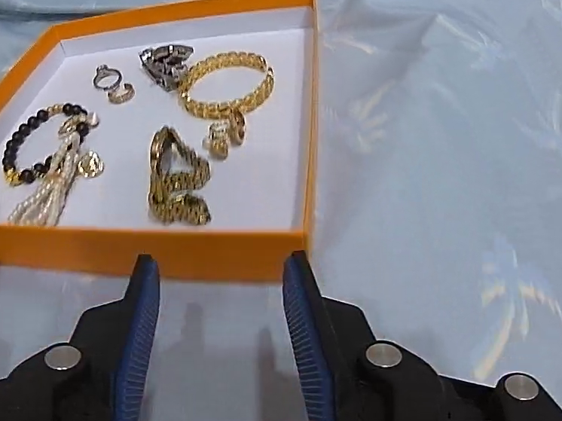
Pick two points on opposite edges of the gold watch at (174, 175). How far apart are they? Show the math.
Physical size ≈ 2.8 cm
Opposite edges: (150, 175), (210, 175)
Apparent size = 210 − 150 = 60 px
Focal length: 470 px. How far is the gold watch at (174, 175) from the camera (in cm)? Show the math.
Distance from the camera = focal length × physical size / apparent size = 470 × 2.8 / 60 = 21.9 cm
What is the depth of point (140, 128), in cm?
26.7
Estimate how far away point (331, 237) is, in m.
0.181
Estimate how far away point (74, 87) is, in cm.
32.2
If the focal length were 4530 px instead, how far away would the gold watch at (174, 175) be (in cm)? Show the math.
Distance from the camera = focal length × physical size / apparent size = 4530 × 2.8 / 60 = 211.4 cm
